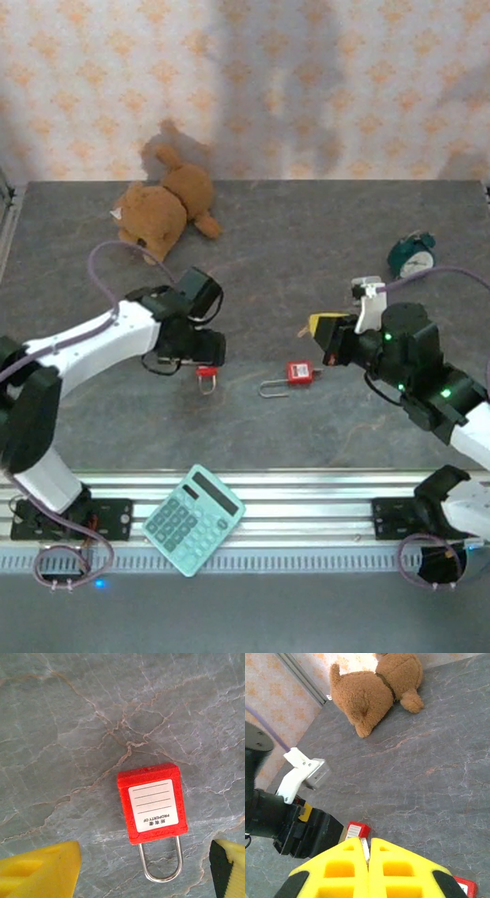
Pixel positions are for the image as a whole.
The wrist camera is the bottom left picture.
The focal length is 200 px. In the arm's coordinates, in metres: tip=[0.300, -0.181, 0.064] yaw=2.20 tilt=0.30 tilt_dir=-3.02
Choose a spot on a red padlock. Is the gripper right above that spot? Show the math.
Red padlock: pixel (153, 803)
Going straight down, the gripper lands at: (136, 822)
Gap right in the image ≈ 0.010 m
Gap up in the image ≈ 0.012 m
Image right, in the arm's axes = (cos(yaw), sin(yaw)) = (cos(2.20), sin(2.20)) = (-0.589, 0.808)
Image up, in the arm's axes = (-sin(yaw), cos(yaw)) = (-0.808, -0.589)
Move = gap right * image right + gap up * image up = 0.010 * (-0.589, 0.808) + 0.012 * (-0.808, -0.589) = (-0.016, 0.001) m
New position = tip + move = (0.300, -0.181) + (-0.016, 0.001) = (0.284, -0.180) m
Length of the move = sqrt((-0.016)^2 + 0.001^2) = 0.016 m
Lined up (within 0.02 m)? 0.016 < 0.02, so yes
